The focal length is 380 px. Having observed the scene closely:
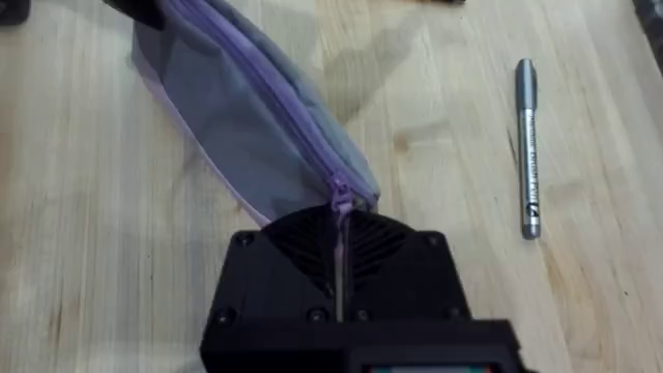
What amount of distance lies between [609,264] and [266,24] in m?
0.322

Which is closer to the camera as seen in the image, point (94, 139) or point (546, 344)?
point (546, 344)

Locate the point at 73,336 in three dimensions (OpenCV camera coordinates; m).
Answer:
(-0.175, 0.103, 0.252)

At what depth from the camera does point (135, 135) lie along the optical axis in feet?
0.959

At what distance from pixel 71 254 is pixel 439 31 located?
0.331 metres

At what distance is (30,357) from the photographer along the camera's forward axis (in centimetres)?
24.8

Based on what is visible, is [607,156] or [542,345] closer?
[542,345]

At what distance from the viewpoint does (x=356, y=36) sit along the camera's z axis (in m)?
0.319

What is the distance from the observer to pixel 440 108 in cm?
30.1

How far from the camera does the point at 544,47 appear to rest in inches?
12.53

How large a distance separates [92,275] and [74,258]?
1.9cm

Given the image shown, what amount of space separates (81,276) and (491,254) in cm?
28.8

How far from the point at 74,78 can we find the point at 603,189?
0.423 meters

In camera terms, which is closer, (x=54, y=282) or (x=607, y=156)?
(x=54, y=282)

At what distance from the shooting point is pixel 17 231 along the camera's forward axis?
0.888 feet

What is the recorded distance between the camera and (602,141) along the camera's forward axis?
295 mm

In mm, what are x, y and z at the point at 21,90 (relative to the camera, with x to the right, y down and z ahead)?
(-252, -72, 302)

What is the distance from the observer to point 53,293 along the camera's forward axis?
0.259m

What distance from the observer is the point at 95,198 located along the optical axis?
0.912 ft

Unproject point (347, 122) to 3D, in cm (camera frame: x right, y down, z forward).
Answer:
(0.9, -4.6, 29.6)

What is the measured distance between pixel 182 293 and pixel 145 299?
2.5 centimetres
